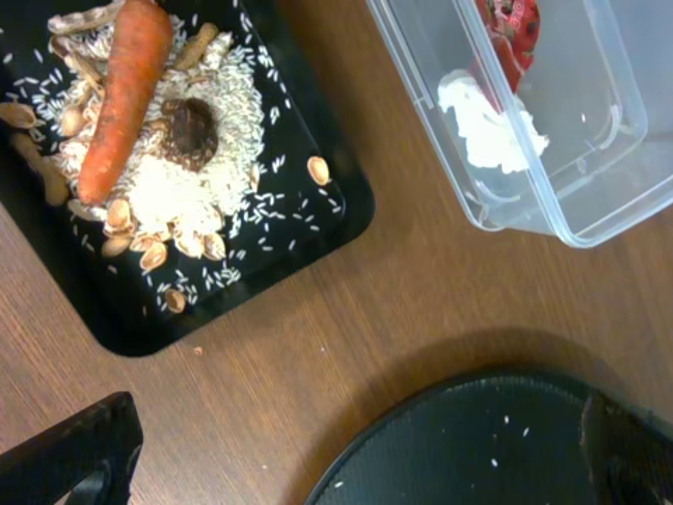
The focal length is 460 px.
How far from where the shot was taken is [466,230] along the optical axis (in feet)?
1.17

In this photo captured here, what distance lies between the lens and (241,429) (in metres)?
0.33

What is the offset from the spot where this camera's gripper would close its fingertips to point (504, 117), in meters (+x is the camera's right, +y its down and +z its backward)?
(0.092, -0.113, -0.163)

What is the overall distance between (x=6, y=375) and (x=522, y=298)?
0.37 meters

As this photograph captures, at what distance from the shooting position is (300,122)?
317mm

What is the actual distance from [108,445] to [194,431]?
258 millimetres

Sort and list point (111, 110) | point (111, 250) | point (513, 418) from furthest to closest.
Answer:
point (513, 418) > point (111, 250) > point (111, 110)

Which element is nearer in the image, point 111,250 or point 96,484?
point 96,484

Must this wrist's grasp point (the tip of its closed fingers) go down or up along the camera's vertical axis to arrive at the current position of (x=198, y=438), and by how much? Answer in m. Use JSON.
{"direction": "down", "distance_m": 0.096}

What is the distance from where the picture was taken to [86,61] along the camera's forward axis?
28.1cm

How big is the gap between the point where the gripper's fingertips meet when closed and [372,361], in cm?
25.8

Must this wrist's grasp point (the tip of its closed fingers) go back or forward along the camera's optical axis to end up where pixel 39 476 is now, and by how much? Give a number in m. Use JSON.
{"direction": "back", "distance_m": 0.026}

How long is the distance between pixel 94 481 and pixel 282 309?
0.24m

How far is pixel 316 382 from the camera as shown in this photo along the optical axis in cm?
33.9

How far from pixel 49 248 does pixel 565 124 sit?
0.38 meters

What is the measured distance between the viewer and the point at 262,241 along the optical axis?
31.9 cm

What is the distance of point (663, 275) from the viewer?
405 mm

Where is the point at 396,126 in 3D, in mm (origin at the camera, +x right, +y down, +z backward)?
(45, -93, -337)

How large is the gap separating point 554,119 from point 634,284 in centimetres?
17.1

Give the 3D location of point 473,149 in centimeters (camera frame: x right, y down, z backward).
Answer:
(10.3, -7.7, -33.6)

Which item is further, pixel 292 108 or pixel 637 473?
pixel 292 108

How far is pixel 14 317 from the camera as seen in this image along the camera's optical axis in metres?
0.29

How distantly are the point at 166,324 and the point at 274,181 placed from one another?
0.12 meters

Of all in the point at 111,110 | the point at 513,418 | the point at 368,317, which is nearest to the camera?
the point at 111,110

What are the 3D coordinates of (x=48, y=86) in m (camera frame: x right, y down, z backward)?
(-0.173, -0.100, -0.283)

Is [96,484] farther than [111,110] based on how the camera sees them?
No

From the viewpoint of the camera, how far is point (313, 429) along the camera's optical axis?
1.118ft
